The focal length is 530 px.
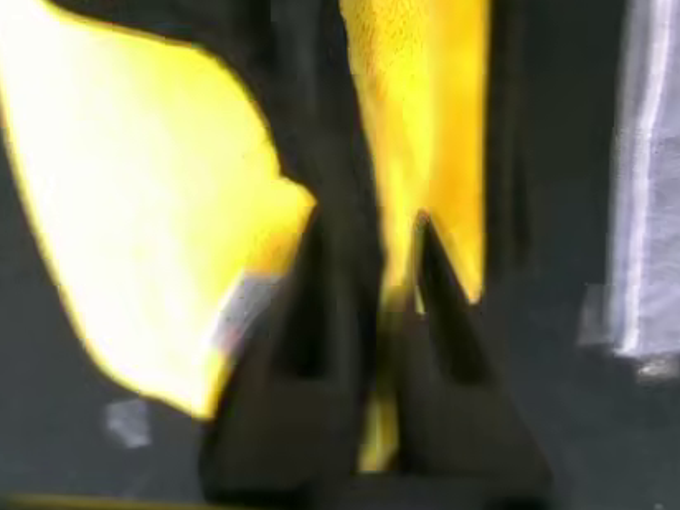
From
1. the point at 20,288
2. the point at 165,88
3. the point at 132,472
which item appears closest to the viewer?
the point at 165,88

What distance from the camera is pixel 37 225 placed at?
0.183 meters

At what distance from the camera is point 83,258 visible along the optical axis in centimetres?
17.7

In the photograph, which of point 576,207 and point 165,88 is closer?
point 165,88

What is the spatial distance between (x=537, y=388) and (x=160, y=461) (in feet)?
0.543

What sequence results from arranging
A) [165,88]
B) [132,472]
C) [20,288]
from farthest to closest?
[132,472] → [20,288] → [165,88]

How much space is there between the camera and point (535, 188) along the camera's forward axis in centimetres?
19.6

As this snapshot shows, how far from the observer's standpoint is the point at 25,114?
6.28 inches

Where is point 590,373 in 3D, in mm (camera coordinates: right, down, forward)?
(106, 51, 231)

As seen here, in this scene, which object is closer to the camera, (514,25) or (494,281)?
(514,25)

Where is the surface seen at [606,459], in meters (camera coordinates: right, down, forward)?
(0.124, 0.096, 0.252)

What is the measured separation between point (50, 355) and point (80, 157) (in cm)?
8.5

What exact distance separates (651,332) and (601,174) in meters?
0.072

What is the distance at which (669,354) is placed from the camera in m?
0.231

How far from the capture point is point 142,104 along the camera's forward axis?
15.9cm

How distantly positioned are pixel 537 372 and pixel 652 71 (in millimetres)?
121

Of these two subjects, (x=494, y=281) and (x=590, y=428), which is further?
(x=590, y=428)

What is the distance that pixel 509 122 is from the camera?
7.29 inches

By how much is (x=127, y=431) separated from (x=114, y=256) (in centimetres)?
8.5

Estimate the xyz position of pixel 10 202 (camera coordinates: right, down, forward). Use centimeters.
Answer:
(-11.4, -1.8, 17.8)

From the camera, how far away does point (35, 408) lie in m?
0.209

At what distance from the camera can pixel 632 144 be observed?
0.190 metres

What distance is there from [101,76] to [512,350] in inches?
7.18
